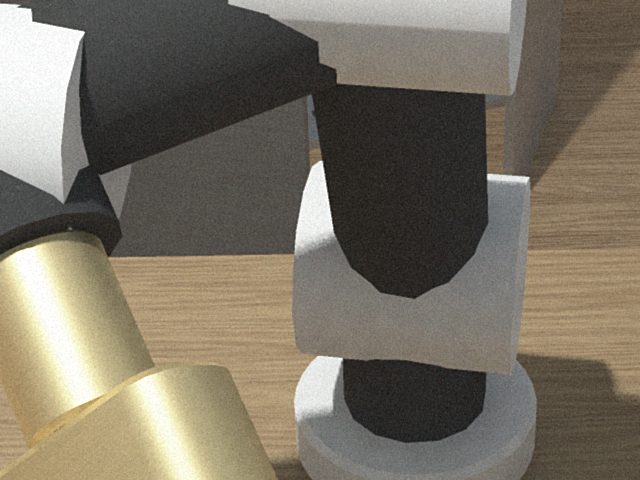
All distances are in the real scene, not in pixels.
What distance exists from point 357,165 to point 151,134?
0.114 meters

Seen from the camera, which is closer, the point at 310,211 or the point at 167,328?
the point at 310,211

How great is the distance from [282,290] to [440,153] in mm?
352

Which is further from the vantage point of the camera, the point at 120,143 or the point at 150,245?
the point at 150,245

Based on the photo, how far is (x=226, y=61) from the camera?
0.697 meters

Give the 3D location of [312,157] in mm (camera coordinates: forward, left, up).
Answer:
(2483, 11, 118)

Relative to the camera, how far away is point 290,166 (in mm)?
1717

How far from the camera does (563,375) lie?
40.88 inches

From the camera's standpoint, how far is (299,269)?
34.69 inches

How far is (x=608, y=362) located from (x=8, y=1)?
2.809 feet

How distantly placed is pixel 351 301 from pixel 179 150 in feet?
2.898

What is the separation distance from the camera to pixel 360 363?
0.930 meters

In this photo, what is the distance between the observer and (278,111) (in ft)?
5.518

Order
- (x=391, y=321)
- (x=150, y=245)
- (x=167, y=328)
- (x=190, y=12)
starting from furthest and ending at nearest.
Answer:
1. (x=150, y=245)
2. (x=167, y=328)
3. (x=391, y=321)
4. (x=190, y=12)

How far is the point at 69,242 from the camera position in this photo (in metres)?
0.695

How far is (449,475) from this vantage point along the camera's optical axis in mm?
926

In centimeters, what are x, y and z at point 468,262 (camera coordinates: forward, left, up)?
(86.7, -7.4, -1.1)

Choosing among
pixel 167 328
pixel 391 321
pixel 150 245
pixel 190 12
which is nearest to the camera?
pixel 190 12

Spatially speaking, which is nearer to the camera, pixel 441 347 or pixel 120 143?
pixel 120 143

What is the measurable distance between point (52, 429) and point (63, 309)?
47mm

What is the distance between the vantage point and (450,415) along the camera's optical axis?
93.9cm

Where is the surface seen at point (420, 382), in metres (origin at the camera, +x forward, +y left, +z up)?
(0.920, -0.053, -0.075)

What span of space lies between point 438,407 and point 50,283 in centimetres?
30.9
